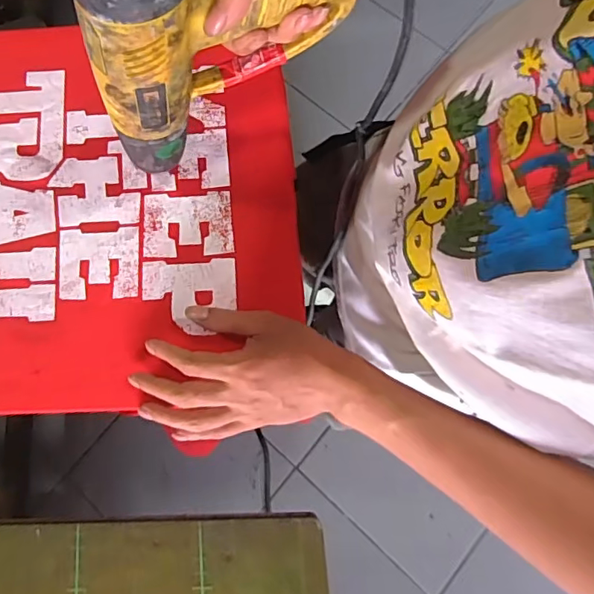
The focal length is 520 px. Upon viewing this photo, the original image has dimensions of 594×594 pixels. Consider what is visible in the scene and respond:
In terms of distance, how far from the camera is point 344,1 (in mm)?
340

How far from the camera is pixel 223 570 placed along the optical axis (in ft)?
1.493

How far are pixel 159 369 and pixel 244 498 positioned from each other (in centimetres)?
100.9

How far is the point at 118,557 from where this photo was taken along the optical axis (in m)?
0.439

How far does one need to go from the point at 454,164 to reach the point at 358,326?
229 millimetres

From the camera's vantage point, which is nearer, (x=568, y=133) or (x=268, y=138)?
(x=568, y=133)

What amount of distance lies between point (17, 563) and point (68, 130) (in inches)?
15.30

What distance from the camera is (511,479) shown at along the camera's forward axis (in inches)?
15.97

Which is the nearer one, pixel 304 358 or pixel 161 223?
pixel 304 358

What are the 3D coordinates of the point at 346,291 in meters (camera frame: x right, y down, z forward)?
(0.045, -0.012, 0.579)

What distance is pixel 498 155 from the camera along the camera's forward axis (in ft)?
1.025

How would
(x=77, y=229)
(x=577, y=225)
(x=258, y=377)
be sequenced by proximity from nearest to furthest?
(x=577, y=225) < (x=258, y=377) < (x=77, y=229)

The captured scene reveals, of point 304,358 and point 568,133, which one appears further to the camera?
point 304,358

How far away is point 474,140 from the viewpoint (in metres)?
0.339

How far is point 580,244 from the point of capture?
9.94 inches

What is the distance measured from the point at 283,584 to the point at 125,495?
0.982 meters

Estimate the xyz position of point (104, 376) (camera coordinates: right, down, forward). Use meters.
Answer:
(-0.174, 0.068, 0.451)

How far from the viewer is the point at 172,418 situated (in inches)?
17.45

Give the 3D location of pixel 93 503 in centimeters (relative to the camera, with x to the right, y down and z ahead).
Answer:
(-50.4, 48.8, 126.8)

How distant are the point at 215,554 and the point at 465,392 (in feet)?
0.776

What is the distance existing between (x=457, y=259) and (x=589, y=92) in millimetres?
113

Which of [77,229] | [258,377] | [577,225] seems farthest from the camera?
[77,229]

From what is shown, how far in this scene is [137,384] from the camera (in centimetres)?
44.0
